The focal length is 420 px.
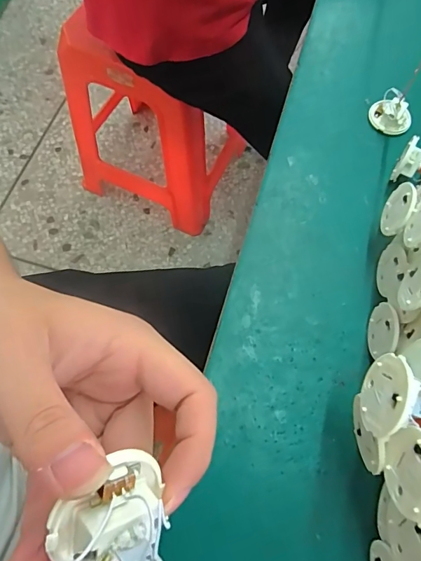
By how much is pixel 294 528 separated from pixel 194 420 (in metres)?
0.147

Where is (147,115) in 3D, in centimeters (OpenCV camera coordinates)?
(-19.5, -52.2, 130.7)

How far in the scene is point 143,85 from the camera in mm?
775

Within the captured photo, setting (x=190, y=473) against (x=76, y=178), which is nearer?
(x=190, y=473)

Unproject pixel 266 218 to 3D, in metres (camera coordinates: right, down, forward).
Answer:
(0.046, -0.050, 0.329)

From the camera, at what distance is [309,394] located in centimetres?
28.7

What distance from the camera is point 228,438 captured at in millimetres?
277

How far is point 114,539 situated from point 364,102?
395mm

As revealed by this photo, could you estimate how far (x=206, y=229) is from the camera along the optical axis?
3.836ft

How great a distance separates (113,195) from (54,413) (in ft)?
3.654

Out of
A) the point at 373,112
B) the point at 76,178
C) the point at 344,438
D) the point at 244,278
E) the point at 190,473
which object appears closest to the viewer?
the point at 190,473

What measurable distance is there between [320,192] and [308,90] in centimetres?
11.4

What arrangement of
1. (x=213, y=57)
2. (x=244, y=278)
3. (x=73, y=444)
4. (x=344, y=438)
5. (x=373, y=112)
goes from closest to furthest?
(x=73, y=444), (x=344, y=438), (x=244, y=278), (x=373, y=112), (x=213, y=57)

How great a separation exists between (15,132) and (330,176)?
1.216 m

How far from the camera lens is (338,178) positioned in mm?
350

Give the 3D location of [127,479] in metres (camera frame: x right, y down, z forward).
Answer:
(-0.026, 0.063, 0.142)

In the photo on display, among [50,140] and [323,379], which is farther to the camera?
[50,140]

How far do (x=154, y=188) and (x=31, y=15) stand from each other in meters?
0.999

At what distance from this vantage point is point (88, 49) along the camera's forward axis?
0.755 meters

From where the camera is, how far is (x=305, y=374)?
0.956 feet

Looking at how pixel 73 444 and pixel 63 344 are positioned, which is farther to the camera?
pixel 63 344

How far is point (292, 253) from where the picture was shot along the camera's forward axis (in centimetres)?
32.2

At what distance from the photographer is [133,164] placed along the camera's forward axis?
4.106 ft
